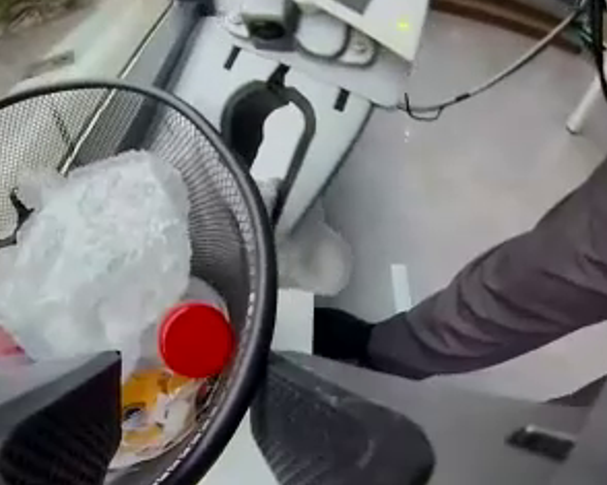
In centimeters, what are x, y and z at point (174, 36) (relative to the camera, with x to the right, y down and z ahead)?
(-24.3, -44.3, 53.7)

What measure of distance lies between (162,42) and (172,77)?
0.096 metres

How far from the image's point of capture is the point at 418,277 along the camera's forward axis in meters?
0.903

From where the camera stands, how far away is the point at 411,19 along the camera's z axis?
0.365 feet

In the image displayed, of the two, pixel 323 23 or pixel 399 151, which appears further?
pixel 399 151

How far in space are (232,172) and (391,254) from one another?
2.710 ft

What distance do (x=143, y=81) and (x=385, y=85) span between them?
45.9 centimetres

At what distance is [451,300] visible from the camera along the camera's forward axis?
0.465 m

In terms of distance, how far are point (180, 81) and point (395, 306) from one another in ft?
2.426

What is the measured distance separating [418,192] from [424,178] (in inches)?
2.95

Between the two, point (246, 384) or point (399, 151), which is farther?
point (399, 151)

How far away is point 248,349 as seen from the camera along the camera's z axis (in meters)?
0.117

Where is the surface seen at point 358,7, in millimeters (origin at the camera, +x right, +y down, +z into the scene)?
(29, -92, 112)

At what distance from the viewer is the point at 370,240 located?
36.47 inches

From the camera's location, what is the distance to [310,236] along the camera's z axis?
220 mm

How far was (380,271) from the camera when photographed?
2.914 ft

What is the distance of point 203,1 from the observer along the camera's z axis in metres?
0.664

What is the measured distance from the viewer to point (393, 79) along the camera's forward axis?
14.6cm

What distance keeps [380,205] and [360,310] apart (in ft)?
1.104

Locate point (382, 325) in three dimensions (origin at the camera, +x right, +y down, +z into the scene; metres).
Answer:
(0.167, 0.168, 0.678)
